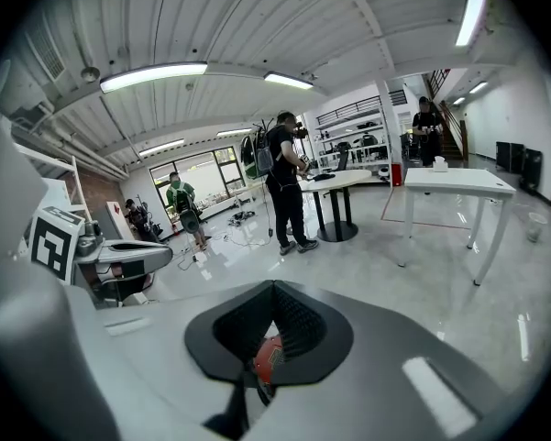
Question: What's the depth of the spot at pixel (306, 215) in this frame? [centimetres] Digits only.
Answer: 255.2

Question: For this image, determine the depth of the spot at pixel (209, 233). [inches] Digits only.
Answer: 132.3

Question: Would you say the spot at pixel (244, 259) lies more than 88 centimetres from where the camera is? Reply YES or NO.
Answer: YES

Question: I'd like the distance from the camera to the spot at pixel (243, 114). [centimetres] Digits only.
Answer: 329.2

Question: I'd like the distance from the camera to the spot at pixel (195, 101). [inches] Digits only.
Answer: 78.0

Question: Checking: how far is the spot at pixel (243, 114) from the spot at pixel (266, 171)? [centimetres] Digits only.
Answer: 340.0

